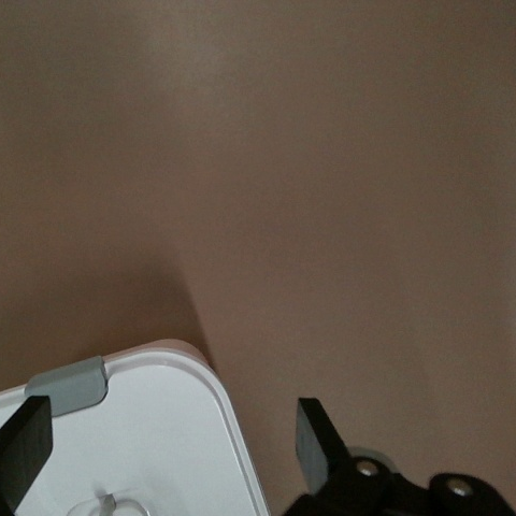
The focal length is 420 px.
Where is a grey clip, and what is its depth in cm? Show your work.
Position in the image: (75, 386)
Opposite edges: (61, 368), (74, 411)
Size in pixels = √((74 − 61)² + (411 − 368)²) = 45 px
Physical size ≈ 3.5 cm
Depth = focal length × physical size / size in pixels = 420 × 3.5 / 45 = 32.7 cm
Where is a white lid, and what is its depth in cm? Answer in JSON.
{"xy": [159, 446], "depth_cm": 32.6}
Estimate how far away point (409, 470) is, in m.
0.47
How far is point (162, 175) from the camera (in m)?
0.46
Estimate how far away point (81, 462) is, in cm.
32.9
